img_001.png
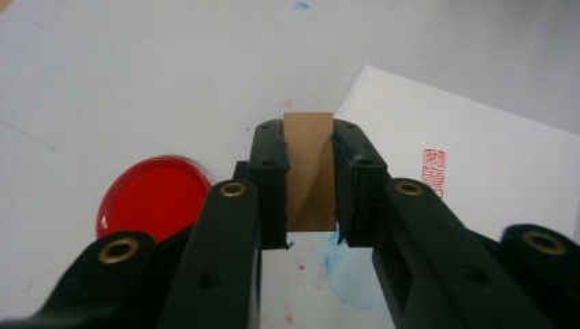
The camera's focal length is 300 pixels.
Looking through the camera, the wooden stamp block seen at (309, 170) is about 10 centimeters away.
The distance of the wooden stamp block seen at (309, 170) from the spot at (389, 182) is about 3 centimeters.
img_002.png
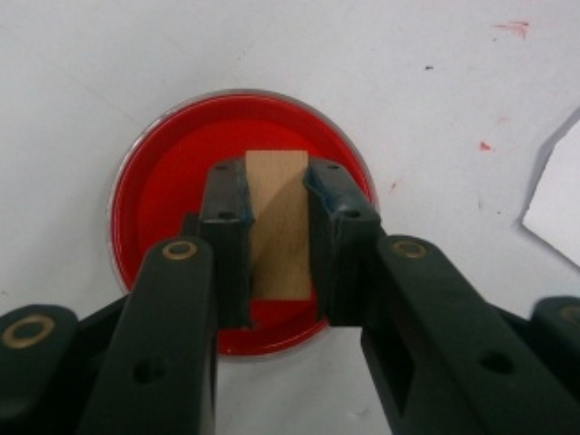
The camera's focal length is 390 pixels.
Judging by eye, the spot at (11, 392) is 5 centimeters from the camera.
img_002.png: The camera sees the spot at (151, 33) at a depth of 13 centimeters.
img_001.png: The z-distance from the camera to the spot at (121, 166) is 21 centimeters.
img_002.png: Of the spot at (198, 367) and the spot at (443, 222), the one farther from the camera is the spot at (443, 222).
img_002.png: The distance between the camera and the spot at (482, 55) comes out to 14 centimeters.
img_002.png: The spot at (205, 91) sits 13 centimeters from the camera.
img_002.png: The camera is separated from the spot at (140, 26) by 13 centimeters.
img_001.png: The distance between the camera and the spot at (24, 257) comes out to 20 centimeters.
